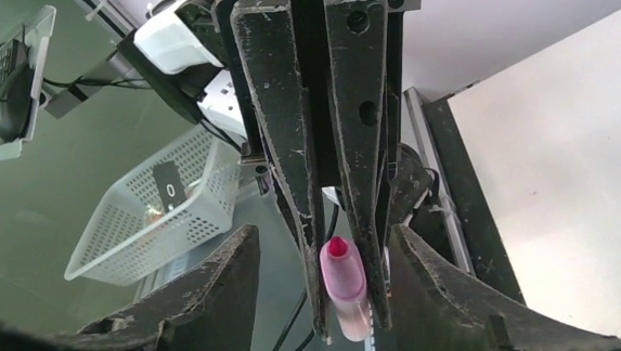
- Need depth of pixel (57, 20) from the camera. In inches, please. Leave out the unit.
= 26.5
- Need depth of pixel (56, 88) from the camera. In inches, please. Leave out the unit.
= 30.1
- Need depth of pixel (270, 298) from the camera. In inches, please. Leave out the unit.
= 25.0
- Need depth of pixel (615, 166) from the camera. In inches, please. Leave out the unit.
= 17.8
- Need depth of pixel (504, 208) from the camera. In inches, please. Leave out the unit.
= 19.8
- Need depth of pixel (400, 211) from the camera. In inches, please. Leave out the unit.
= 16.9
